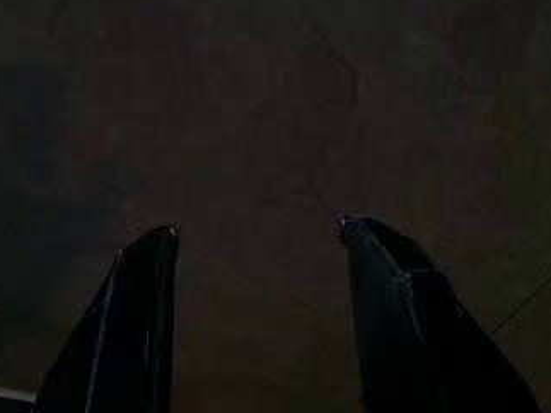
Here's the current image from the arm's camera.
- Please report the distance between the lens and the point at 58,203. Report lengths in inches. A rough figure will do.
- Estimated at 17 in.
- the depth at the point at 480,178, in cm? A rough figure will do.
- Maybe 37 cm.
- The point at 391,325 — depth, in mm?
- 94 mm.
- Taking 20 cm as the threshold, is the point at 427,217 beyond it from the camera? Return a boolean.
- true
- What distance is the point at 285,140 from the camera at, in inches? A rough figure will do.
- Around 14 in.
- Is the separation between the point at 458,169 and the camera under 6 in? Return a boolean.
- false
